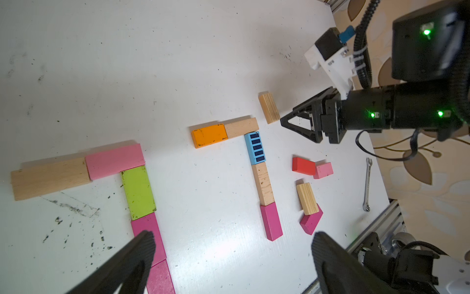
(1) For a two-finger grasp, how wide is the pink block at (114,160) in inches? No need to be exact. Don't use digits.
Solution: one inch
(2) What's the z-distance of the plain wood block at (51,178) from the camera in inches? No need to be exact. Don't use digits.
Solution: seven inches
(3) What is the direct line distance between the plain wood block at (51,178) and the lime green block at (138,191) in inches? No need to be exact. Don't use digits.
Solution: three inches
